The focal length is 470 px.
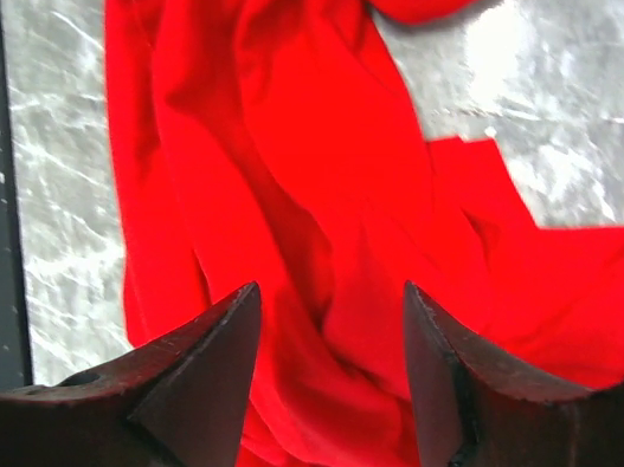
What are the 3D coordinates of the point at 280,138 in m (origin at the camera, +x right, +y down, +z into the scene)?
(-0.013, -0.040, 0.198)

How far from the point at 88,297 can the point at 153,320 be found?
98 millimetres

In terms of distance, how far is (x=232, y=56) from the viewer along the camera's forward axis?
0.19 m

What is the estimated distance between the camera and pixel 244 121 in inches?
7.82

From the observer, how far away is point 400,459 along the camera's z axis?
0.630 feet

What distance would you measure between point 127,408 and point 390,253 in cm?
11.8

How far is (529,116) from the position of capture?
0.21m

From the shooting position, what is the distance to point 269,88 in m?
0.20

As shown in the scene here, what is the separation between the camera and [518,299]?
213 millimetres

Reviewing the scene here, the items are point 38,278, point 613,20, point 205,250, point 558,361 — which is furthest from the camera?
point 38,278

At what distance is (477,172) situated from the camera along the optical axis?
0.21 m

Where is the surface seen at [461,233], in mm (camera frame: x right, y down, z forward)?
(61, 0, 188)

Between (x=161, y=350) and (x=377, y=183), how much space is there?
0.12 meters

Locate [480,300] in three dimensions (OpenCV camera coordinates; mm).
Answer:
(65, 26, 176)

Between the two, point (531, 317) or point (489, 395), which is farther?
point (531, 317)

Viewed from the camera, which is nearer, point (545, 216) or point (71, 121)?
point (545, 216)

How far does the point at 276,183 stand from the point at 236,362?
0.09 m

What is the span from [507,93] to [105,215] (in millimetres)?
217

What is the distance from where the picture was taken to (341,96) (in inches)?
7.76

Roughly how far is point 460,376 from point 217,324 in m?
0.06

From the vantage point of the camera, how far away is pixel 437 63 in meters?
0.21

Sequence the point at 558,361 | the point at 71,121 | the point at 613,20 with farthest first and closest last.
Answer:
the point at 71,121
the point at 558,361
the point at 613,20
